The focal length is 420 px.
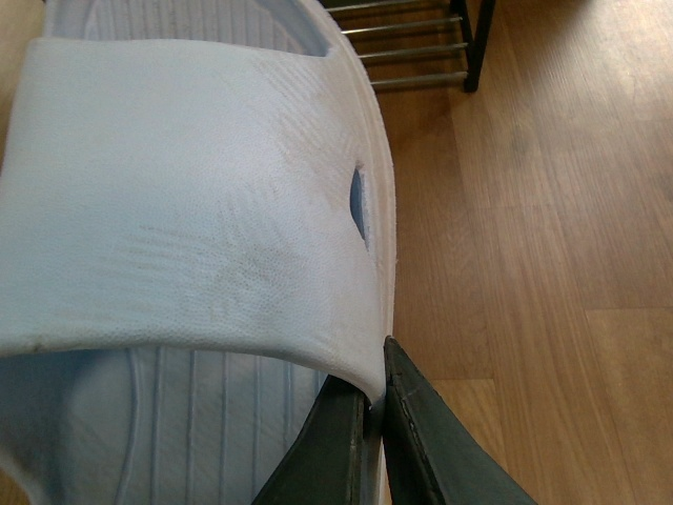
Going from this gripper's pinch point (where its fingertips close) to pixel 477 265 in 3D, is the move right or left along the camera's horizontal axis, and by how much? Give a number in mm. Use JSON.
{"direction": "right", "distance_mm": 169}

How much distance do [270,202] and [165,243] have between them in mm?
19

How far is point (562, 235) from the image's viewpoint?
53.2 cm

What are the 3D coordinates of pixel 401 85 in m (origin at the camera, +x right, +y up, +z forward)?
(0.101, 0.270, 0.656)

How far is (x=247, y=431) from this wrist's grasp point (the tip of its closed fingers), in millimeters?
40

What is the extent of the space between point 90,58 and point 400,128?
0.57 meters

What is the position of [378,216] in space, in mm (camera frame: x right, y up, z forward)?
(10, 10, 106)

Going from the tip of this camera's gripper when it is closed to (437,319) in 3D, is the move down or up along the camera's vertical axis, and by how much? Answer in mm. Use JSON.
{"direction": "down", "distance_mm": 52}

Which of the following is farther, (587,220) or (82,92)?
(587,220)

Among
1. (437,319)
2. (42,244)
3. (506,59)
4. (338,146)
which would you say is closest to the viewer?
(42,244)

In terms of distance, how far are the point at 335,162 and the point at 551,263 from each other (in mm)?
507

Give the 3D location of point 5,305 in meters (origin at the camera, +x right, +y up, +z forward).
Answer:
(-0.049, -0.007, 0.061)

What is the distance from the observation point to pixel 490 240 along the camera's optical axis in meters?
0.54

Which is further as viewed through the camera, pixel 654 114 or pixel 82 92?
pixel 654 114

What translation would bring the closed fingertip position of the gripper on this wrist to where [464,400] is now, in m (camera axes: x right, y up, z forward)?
(0.133, -0.135, 0.361)

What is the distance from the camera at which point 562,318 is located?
0.49 metres

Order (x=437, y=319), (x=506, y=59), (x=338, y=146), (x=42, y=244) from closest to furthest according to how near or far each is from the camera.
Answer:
(x=42, y=244) < (x=338, y=146) < (x=437, y=319) < (x=506, y=59)

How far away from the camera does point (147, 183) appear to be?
7.1 centimetres

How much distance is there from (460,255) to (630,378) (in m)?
0.23

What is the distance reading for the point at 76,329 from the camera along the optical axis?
0.06m

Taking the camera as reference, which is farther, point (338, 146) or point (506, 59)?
point (506, 59)

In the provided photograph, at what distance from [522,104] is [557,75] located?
85 millimetres

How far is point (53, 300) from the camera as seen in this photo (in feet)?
0.20

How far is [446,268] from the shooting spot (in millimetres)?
528

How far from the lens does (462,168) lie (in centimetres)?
58.6

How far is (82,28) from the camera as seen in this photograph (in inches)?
4.33
